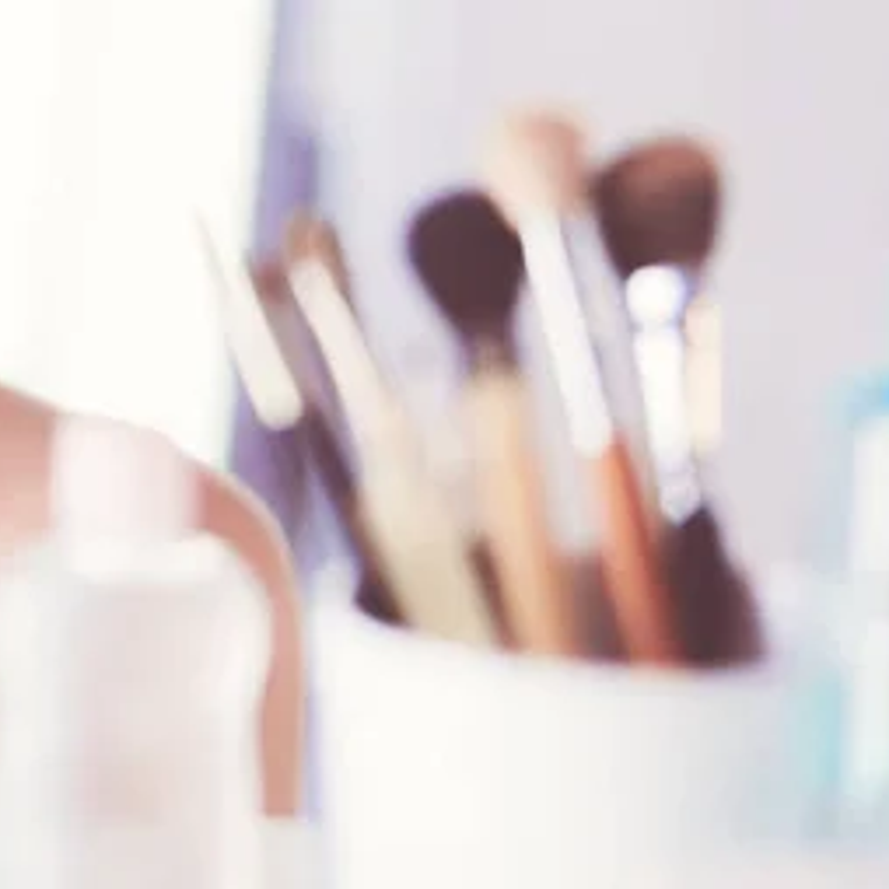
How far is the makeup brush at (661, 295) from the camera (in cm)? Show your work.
Edge pixels: (648, 142), (747, 660)
Real span parallel to the image plane ≈ 13.5 cm
Span in the image = √((747 - 648)² + (660 - 142)²) = 527 px
Focal length ≈ 4270 px
Depth = focal length × real span / span in the image = 4270 × 13.5 / 527 = 109.4 cm
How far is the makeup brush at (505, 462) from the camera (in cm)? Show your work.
Edge pixels: (450, 191), (569, 653)
Real span parallel to the image plane ≈ 12.1 cm
Span in the image = √((569 - 450)² + (653 - 191)²) = 477 px
Depth = focal length × real span / span in the image = 4270 × 12.1 / 477 = 108.3 cm
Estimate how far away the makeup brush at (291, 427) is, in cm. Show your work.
Edge pixels: (200, 213), (380, 617)
Real span parallel to the image plane ≈ 11.5 cm
Span in the image = √((380 - 200)² + (617 - 213)²) = 442 px
Depth = focal length × real span / span in the image = 4270 × 11.5 / 442 = 111.1 cm
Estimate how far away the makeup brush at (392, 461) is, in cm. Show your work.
Edge pixels: (294, 221), (463, 644)
Real span parallel to the image plane ≈ 11.5 cm
Span in the image = √((463 - 294)² + (644 - 221)²) = 456 px
Depth = focal length × real span / span in the image = 4270 × 11.5 / 456 = 107.7 cm
